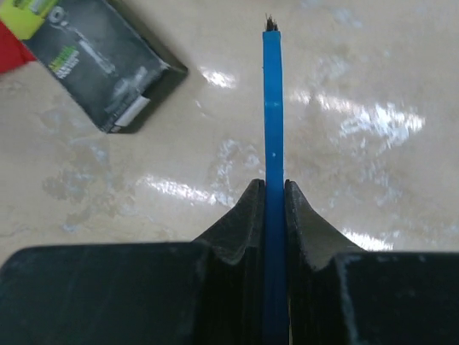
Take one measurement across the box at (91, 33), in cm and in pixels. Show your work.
Real size ≈ 10.4 cm
Edge pixels: (50, 73), (123, 3)
Size in pixels = √((123 − 50)² + (73 − 3)²) = 101 px
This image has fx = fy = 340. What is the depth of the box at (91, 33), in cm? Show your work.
Distance from the camera = focal length × real size / size in pixels = 340 × 10.4 / 101 = 35.0 cm
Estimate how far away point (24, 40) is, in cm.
34.6
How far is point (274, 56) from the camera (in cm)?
14.2
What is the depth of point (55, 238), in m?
0.411
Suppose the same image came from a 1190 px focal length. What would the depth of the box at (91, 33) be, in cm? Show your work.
Distance from the camera = focal length × real size / size in pixels = 1190 × 10.4 / 101 = 122.5 cm
